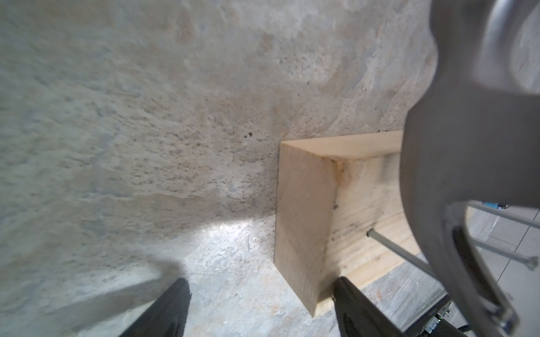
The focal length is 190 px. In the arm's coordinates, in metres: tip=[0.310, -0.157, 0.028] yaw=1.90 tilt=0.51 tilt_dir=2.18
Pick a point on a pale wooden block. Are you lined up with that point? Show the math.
Pale wooden block: pixel (303, 221)
Spot straight below the gripper: (246, 257)
Error right in the picture ~ 0.020 m
Error up in the picture ~ 0.030 m
Picture right, in the arm's axes = (cos(yaw), sin(yaw)) = (cos(1.90), sin(1.90)) = (-0.323, 0.946)
Picture up, in the arm's axes = (-sin(yaw), cos(yaw)) = (-0.946, -0.323)
Move = error right * picture right + error up * picture up = 0.020 * (-0.323, 0.946) + 0.030 * (-0.946, -0.323) = (-0.035, 0.009) m
New position = tip + move = (0.310, -0.157) + (-0.035, 0.009) = (0.275, -0.148) m
Length of the move = sqrt((-0.035)**2 + 0.009**2) = 0.036 m
Lined up (within 0.02 m)? 0.036 >= 0.02, so no
